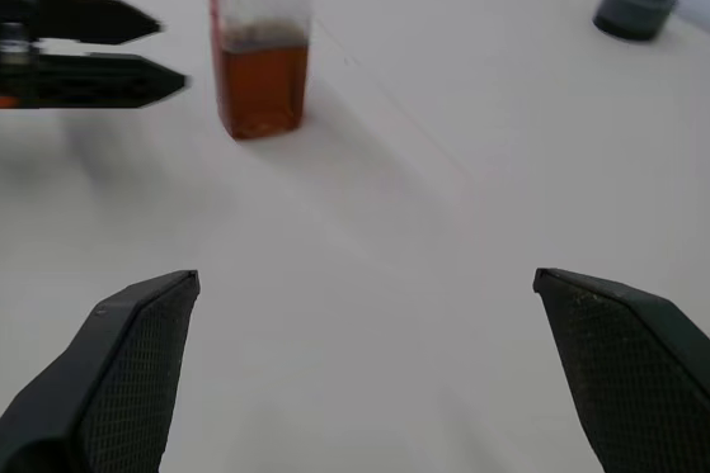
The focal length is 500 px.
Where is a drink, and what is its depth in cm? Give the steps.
Location: (261, 83)
Edges: (261, 50), (266, 136)
Apparent size = √((266 - 261)² + (136 - 50)²) = 86 px
Physical size ≈ 5.9 cm
Depth = focal length × physical size / apparent size = 500 × 5.9 / 86 = 34.3 cm
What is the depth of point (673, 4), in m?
0.475
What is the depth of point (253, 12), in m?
0.294
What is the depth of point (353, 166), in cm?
33.5
